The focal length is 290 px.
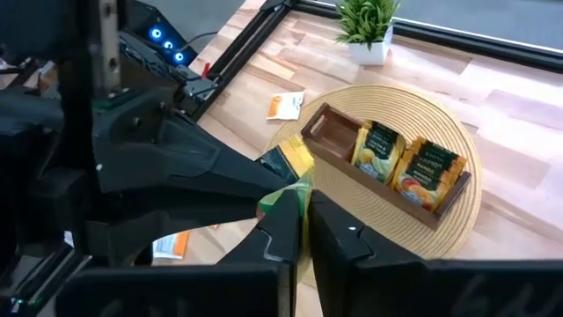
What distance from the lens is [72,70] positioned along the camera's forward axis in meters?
0.110

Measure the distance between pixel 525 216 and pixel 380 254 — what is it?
16.74 inches

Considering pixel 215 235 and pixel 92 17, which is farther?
pixel 215 235

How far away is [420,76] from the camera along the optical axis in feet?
1.674

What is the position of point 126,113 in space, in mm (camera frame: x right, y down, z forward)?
(-63, -17, 116)

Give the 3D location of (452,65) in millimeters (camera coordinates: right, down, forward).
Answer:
(300, -156, 494)

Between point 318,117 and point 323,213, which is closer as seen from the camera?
point 323,213

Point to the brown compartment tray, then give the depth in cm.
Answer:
(327, 132), 52.2 cm

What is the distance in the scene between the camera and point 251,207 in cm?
13.5

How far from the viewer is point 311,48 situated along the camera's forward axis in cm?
65.1

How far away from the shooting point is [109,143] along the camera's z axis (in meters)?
0.109

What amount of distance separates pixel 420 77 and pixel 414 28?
0.106m

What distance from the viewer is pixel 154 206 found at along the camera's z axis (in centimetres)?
13.2

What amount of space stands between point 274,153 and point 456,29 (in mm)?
525

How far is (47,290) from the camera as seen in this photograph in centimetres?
65.2

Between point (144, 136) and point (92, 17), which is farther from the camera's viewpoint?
point (144, 136)

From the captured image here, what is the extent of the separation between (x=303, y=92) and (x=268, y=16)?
0.283 metres

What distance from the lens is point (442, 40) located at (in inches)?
19.96
